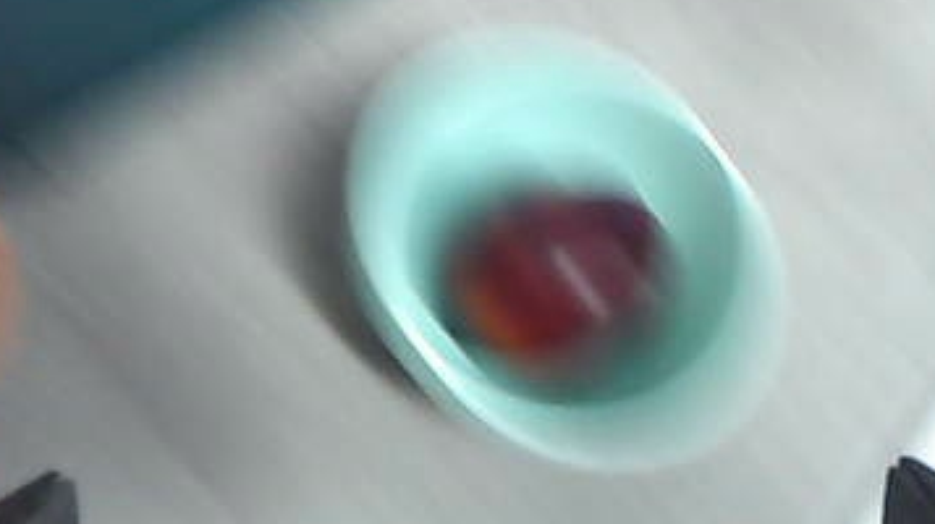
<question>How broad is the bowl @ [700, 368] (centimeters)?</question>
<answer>About 16.3 centimeters</answer>
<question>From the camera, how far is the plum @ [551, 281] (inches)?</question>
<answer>About 13.0 inches</answer>
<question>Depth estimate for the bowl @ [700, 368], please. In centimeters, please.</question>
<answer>About 34.6 centimeters</answer>
